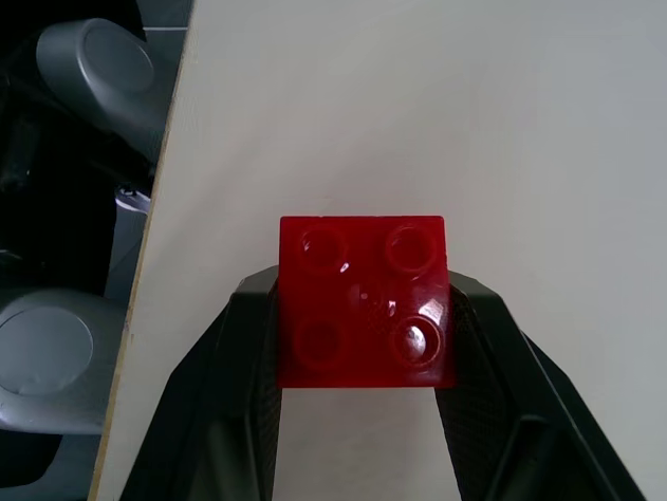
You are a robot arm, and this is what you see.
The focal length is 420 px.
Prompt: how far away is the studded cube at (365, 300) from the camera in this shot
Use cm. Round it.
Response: Looks like 8 cm.

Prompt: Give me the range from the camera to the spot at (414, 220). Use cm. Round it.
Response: 8 cm from the camera.

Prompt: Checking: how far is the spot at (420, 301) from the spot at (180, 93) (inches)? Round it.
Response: 6 in or so.

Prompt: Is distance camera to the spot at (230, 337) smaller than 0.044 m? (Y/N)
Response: N

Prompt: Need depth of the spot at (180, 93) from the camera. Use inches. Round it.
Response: Somewhere near 7 in.

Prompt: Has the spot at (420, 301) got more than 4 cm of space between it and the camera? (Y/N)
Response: Y

